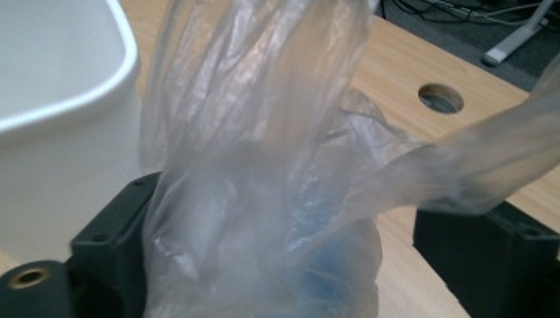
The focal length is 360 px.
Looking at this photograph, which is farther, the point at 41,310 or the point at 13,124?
the point at 13,124

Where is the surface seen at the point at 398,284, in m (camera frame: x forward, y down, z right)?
(0.266, 0.095, 0.089)

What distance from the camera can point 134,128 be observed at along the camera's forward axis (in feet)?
0.573

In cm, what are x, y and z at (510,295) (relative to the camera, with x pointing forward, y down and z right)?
(6.9, 2.7, 4.5)

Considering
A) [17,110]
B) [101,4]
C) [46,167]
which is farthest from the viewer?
[17,110]

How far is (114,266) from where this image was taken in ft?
0.211

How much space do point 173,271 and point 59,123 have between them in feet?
0.334

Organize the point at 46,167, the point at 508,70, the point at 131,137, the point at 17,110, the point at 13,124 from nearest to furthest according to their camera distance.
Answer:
the point at 13,124, the point at 46,167, the point at 131,137, the point at 17,110, the point at 508,70

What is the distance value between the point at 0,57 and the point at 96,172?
114 mm

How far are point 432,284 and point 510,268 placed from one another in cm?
22.5

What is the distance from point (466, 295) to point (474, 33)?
196.4 centimetres

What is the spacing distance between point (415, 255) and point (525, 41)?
1848mm

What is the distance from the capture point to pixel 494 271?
7.2 centimetres

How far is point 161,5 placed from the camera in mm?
476

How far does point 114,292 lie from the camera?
0.066m

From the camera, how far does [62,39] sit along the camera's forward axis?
225 mm

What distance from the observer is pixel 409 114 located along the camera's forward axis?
381 mm

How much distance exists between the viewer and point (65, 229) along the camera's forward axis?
0.199m

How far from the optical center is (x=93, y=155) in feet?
0.544

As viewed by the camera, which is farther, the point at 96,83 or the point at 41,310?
the point at 96,83

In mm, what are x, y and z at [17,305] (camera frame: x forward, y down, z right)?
(52, 22, -40)

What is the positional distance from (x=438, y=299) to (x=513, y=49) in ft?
5.728

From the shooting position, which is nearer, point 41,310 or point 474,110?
point 41,310
